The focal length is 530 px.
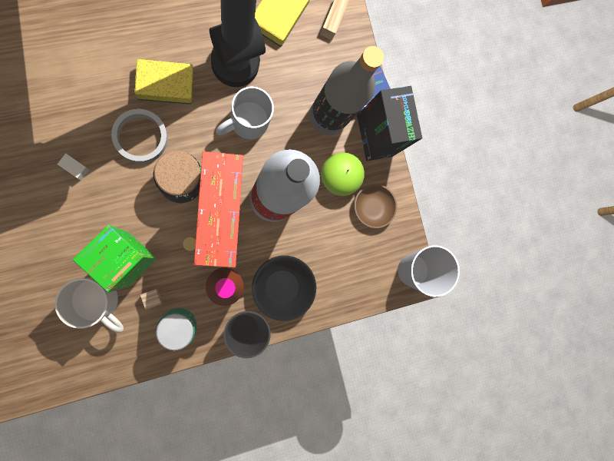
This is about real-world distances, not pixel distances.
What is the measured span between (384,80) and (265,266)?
426 mm

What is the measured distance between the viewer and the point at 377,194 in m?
1.035

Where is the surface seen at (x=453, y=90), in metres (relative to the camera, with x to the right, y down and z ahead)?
(0.504, -0.480, 1.822)

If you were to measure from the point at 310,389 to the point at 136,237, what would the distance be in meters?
0.922

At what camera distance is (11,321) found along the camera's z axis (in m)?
0.914

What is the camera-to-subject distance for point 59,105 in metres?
0.950

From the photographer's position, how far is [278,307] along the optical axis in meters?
0.984

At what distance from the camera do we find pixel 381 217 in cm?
103.3

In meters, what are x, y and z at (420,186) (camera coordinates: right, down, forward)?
(0.382, -0.148, 1.779)

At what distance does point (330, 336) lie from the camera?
1694mm

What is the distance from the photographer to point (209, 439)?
1.611 meters

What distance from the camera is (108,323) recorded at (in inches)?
33.97

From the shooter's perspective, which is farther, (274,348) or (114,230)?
(274,348)

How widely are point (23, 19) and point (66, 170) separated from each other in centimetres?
28.8

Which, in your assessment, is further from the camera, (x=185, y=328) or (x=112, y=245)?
(x=185, y=328)

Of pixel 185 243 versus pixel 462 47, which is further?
pixel 462 47

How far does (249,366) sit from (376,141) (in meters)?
0.946
